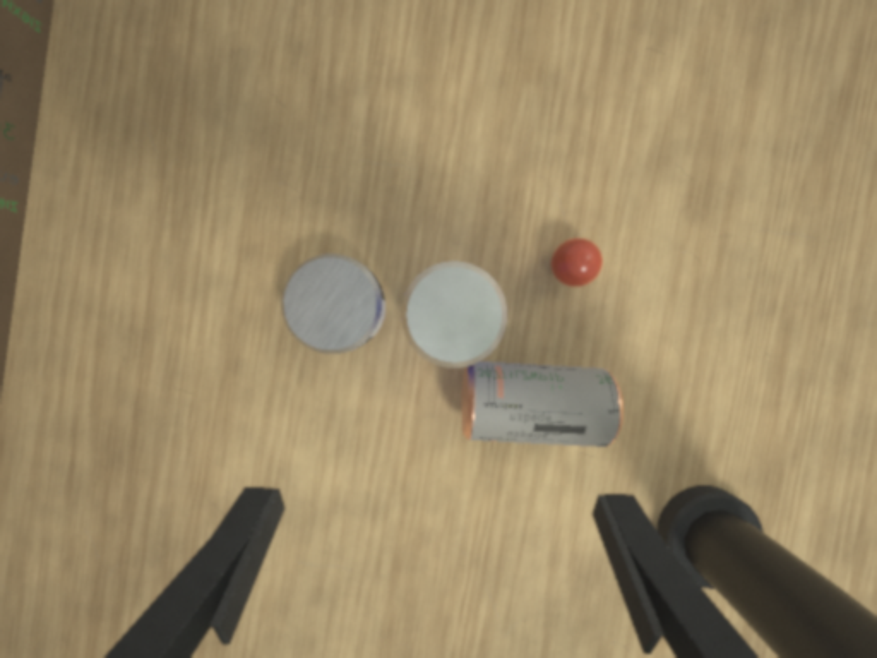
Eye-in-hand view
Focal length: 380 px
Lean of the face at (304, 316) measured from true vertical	90°
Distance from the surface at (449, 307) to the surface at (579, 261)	142mm
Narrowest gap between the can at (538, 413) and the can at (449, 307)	11mm
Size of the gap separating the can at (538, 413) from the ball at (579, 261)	69mm
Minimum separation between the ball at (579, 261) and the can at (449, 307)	68mm
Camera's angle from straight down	2°
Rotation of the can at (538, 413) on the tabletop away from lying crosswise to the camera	3°
